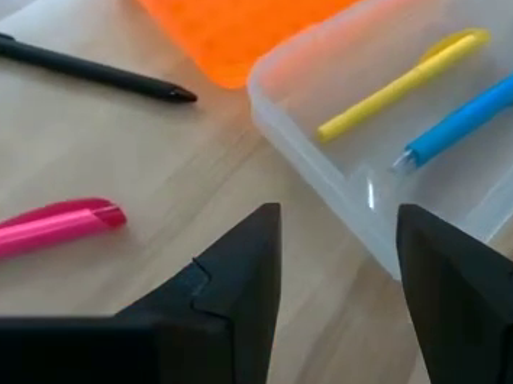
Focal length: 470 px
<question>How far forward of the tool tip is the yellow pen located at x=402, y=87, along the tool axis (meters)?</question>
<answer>0.172 m</answer>
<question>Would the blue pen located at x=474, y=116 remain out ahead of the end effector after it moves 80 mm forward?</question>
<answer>yes</answer>
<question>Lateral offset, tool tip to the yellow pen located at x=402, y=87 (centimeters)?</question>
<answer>right by 4.7 cm</answer>
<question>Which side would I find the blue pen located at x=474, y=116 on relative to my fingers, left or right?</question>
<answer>right</answer>
